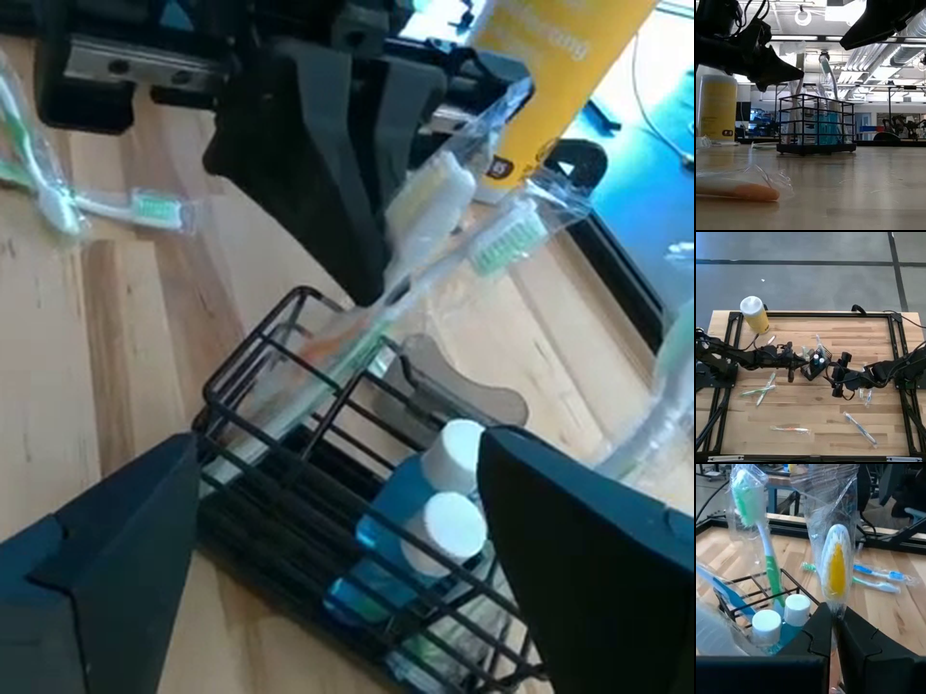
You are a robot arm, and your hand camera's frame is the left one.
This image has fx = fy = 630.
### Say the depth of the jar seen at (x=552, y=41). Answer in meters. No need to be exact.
About 0.44 meters

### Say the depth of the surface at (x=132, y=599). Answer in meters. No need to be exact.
About 0.07 meters

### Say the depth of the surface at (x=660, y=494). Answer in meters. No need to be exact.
About 0.40 meters

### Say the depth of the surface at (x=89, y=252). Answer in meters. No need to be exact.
About 0.35 meters

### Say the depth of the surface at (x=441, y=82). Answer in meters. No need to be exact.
About 0.21 meters

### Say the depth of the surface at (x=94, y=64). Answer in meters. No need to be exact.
About 0.17 meters

